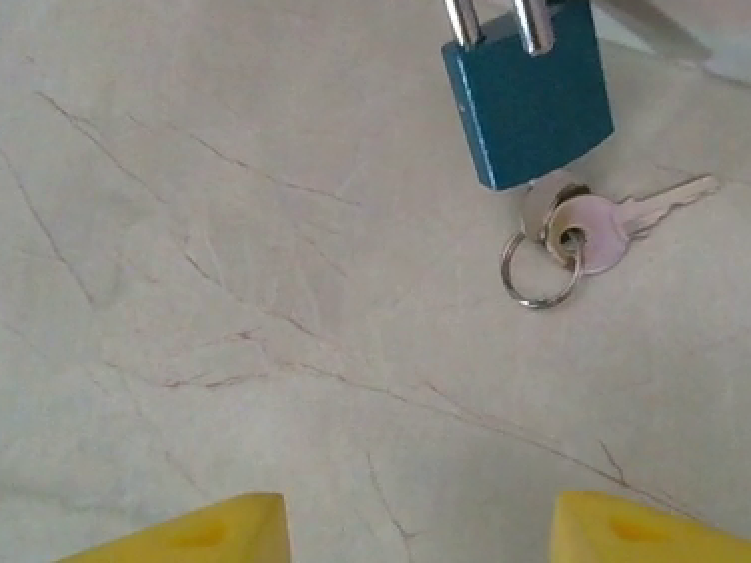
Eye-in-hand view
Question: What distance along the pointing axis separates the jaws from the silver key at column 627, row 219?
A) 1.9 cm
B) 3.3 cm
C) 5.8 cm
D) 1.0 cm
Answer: C

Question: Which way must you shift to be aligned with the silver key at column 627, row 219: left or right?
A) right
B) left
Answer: A

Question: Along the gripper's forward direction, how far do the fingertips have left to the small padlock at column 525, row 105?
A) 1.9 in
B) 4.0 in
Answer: A

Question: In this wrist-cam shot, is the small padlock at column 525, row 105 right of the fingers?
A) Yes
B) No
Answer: A

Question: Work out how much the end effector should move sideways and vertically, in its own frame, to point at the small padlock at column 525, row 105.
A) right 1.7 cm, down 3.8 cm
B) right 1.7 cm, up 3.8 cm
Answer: B

